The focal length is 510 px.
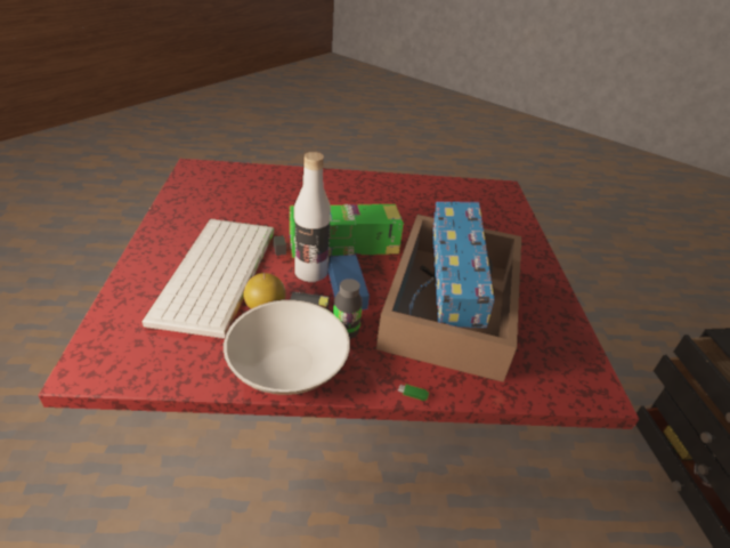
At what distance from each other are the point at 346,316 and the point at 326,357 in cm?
6.9

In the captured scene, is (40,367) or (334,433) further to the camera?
(40,367)

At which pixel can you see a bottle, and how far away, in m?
(313, 223), 0.848 m

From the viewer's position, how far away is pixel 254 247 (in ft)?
3.163

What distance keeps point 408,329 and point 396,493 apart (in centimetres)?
86.7

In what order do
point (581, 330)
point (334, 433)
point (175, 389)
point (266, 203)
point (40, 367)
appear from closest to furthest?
point (175, 389) < point (581, 330) < point (266, 203) < point (334, 433) < point (40, 367)

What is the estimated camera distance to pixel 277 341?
79.7 cm

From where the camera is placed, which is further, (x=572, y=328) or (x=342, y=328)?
(x=572, y=328)

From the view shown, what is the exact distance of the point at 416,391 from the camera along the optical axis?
738 millimetres

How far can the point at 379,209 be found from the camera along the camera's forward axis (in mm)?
1000

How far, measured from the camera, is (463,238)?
82.6cm

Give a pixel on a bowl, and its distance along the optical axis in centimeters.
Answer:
[286, 347], 79.0 centimeters

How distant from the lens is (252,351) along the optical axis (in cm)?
77.2

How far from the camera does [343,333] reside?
0.769 meters

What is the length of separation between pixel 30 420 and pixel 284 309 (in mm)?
1193

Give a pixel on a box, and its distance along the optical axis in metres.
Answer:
[359, 230], 0.962 metres

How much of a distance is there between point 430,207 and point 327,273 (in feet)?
1.127

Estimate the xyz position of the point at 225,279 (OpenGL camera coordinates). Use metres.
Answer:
(-0.243, -0.009, -0.888)

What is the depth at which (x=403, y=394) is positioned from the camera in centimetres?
74.0

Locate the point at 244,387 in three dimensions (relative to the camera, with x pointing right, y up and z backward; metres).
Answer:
(-0.172, -0.162, -0.730)
